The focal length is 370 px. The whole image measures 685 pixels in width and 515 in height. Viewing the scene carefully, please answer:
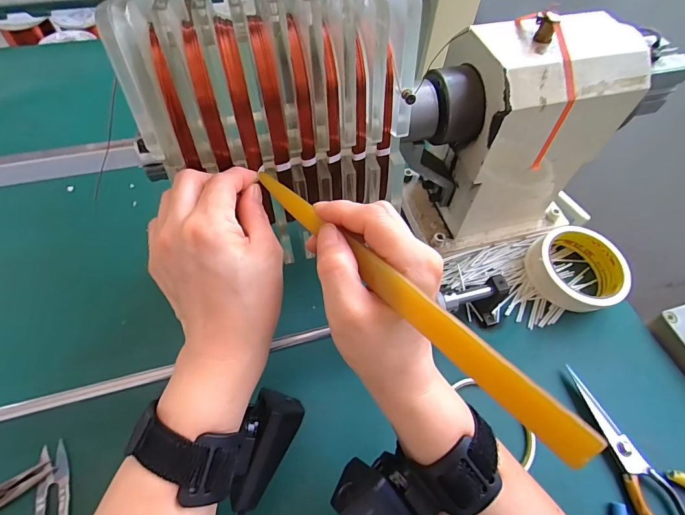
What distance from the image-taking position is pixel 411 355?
7.56 inches

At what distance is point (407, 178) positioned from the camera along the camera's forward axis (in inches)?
18.02

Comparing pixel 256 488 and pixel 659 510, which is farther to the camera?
pixel 659 510

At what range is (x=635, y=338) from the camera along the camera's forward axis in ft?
1.259

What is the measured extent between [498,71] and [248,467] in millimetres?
320

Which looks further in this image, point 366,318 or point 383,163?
point 383,163

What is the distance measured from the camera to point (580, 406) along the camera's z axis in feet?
1.129

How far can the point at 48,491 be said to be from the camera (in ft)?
0.993

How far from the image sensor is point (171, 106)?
0.221 m

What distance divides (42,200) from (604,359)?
2.177ft

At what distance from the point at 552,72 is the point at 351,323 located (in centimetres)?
24.1

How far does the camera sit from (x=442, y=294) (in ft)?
1.102

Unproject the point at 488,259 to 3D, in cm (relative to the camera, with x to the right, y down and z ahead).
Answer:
(16.5, 0.1, 41.3)

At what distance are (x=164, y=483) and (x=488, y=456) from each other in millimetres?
171

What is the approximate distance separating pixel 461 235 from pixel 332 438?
245 mm

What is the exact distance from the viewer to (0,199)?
444 millimetres

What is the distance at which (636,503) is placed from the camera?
0.303m

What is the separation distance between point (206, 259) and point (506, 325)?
312 mm

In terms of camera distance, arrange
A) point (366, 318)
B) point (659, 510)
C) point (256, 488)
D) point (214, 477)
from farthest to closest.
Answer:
point (659, 510) → point (256, 488) → point (214, 477) → point (366, 318)

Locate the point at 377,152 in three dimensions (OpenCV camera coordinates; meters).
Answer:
(0.026, -0.079, 0.275)

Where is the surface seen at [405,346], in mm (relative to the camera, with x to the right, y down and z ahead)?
(32, 45, 189)

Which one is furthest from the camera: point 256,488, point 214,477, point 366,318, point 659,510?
point 659,510
